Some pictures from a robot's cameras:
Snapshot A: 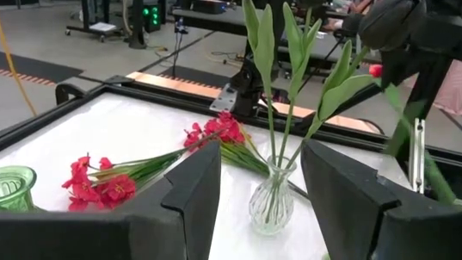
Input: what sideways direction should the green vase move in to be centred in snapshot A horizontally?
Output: Right.
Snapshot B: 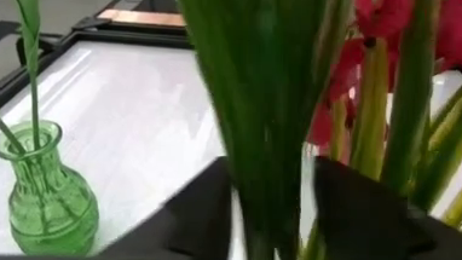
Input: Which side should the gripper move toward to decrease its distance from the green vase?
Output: Left.
